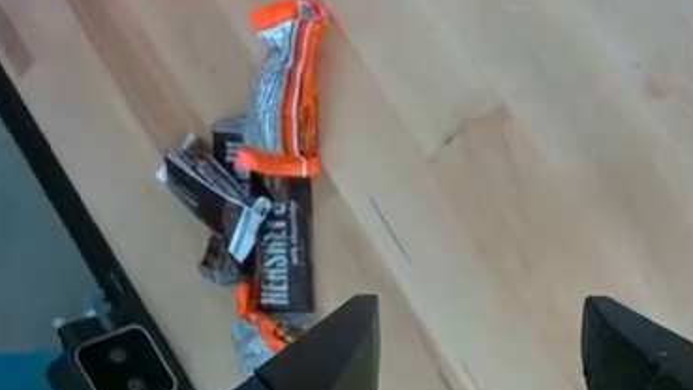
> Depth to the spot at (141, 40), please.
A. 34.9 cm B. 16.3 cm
A.
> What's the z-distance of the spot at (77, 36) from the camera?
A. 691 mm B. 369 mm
B.
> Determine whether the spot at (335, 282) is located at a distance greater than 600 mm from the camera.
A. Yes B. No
B.
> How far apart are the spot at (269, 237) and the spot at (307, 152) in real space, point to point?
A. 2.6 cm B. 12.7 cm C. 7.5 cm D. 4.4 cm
D.
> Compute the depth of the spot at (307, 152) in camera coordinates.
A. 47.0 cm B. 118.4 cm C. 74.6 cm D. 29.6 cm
D.
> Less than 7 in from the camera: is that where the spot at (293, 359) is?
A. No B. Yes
B.
